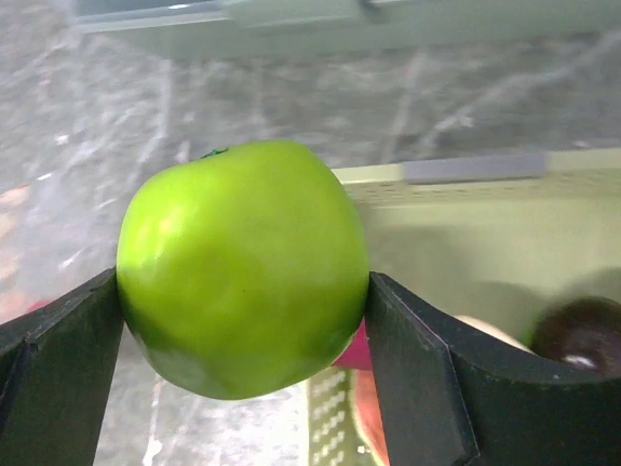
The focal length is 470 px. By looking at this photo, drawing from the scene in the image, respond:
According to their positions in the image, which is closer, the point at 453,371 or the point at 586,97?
the point at 453,371

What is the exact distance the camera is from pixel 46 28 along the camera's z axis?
1.790ft

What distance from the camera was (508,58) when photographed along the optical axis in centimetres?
35.9

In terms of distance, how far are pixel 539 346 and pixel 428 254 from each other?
4.02 inches

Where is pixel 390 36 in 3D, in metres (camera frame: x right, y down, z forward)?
(0.059, -0.147, 0.353)

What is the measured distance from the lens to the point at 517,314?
0.344 m

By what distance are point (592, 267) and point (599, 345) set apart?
0.074m

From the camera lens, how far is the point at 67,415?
9.7 centimetres

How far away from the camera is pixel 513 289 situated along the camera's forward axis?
0.347 meters

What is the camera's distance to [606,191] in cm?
31.6

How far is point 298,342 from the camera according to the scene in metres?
0.123

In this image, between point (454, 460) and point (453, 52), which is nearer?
point (454, 460)

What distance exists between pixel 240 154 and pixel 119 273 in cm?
4.7

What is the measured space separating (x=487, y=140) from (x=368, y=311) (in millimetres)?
264

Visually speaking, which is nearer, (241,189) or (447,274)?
(241,189)

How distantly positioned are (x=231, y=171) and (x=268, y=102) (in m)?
0.327

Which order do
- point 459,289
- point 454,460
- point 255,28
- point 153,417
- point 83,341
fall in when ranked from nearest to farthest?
point 454,460 → point 83,341 → point 255,28 → point 459,289 → point 153,417

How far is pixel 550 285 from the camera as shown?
339mm

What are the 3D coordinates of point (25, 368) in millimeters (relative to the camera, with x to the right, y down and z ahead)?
(-51, 24, 79)

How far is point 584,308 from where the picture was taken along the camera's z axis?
285 millimetres

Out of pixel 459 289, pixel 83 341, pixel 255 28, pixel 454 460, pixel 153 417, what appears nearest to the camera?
pixel 454 460

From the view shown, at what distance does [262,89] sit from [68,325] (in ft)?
1.208

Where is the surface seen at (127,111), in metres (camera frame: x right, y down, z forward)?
(-0.198, -0.131, 0.489)
